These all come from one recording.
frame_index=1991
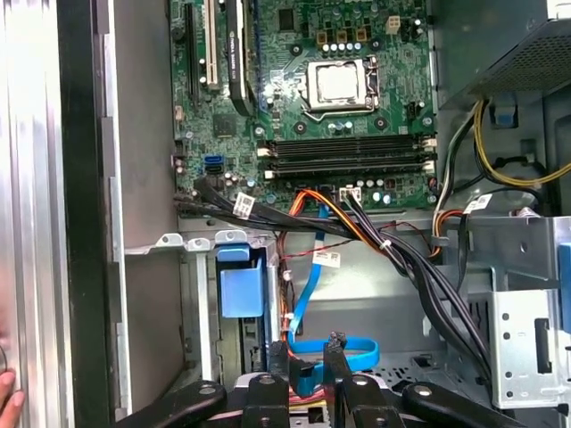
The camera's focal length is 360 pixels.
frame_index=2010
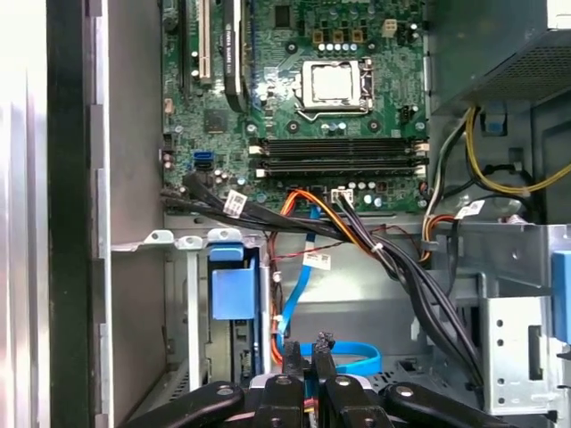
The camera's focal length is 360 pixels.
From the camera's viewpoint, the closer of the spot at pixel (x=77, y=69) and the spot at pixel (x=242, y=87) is the spot at pixel (x=77, y=69).
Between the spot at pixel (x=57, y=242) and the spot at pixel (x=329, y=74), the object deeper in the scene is the spot at pixel (x=329, y=74).
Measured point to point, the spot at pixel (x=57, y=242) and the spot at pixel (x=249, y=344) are 11 centimetres apart.
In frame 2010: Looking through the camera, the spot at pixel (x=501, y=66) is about 23 centimetres away.
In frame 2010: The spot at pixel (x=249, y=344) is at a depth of 19 centimetres.
